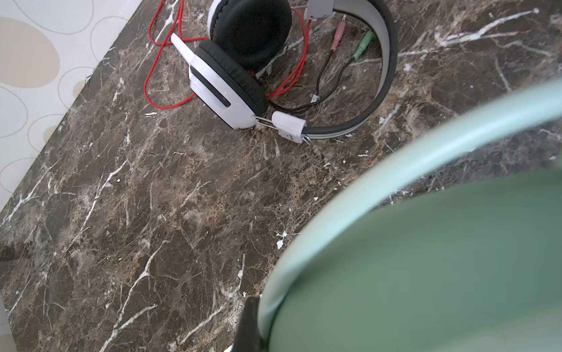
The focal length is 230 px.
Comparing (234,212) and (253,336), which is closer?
(253,336)

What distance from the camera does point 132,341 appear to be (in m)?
0.311

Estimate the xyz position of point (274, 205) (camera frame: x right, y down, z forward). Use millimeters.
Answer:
(-9, 34, 284)

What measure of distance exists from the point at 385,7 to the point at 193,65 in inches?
8.12

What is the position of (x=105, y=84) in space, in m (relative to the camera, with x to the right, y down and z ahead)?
(-0.338, -0.163, 0.416)

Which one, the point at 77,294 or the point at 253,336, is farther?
the point at 77,294

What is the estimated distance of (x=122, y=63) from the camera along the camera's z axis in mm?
411

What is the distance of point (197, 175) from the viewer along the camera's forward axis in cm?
32.4

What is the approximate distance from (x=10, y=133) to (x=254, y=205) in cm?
50.6

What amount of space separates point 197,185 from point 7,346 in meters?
0.544

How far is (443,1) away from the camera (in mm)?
268

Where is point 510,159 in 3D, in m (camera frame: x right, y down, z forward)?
(0.214, -0.014, 0.227)

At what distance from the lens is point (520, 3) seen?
0.246m

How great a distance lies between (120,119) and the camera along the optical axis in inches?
15.31

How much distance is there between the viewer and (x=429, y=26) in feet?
0.877

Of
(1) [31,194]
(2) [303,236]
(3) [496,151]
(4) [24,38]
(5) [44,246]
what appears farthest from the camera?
(1) [31,194]

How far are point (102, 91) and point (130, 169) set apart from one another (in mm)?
174

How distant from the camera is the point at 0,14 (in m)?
0.316

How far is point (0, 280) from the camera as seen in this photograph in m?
0.422

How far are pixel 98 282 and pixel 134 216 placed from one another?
0.120 meters

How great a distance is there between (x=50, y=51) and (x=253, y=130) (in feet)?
1.322

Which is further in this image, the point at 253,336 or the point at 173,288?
the point at 173,288

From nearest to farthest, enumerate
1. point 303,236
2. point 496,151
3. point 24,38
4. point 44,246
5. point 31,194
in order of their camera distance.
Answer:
point 303,236 < point 496,151 < point 24,38 < point 44,246 < point 31,194
